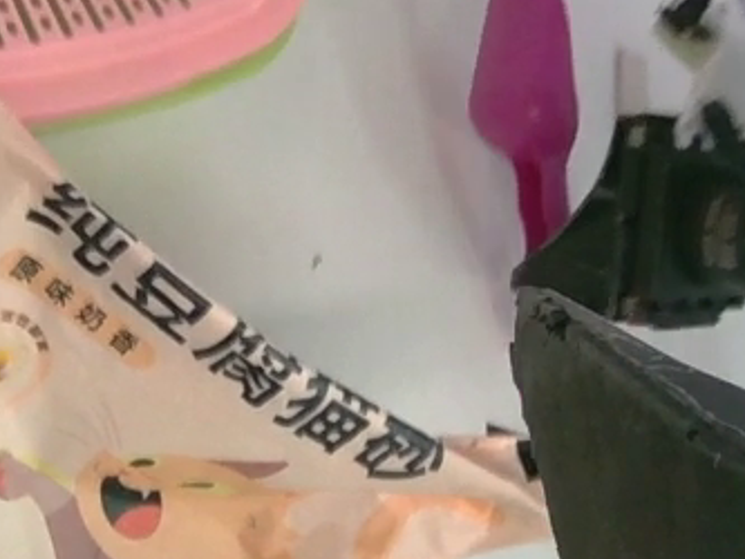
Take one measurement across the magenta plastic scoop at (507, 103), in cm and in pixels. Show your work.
Actual span ≈ 6.6 cm
Opposite edges: (468, 106), (575, 99)
Apparent span = √((575 - 468)² + (106 - 99)²) = 107 px
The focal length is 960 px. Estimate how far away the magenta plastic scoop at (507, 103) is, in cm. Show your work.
Depth = focal length × actual span / apparent span = 960 × 6.6 / 107 = 59.2 cm
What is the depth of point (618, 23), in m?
0.692
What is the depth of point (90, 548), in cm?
32.0
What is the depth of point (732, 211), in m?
0.416
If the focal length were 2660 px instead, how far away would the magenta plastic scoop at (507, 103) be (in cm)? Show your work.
Depth = focal length × actual span / apparent span = 2660 × 6.6 / 107 = 164.1 cm
